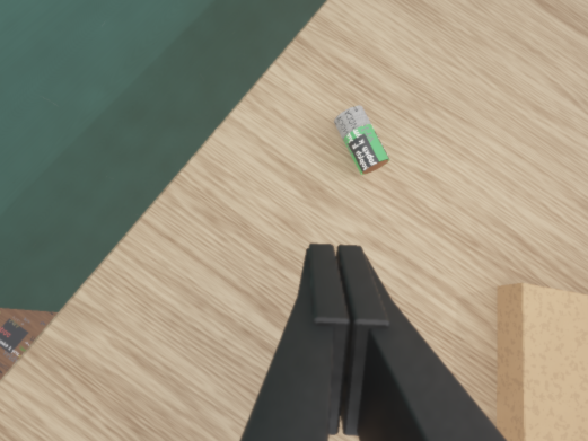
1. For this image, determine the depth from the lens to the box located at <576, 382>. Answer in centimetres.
approximately 29.4 cm
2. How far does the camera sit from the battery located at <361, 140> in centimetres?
approximately 32.1 cm
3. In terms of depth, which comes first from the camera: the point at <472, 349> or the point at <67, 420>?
the point at <67, 420>
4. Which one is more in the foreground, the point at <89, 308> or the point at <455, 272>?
the point at <89, 308>
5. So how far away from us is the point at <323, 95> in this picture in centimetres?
approximately 35.3 cm
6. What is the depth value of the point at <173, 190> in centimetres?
approximately 31.3 cm
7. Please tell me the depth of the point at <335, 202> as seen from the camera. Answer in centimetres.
approximately 33.1 cm
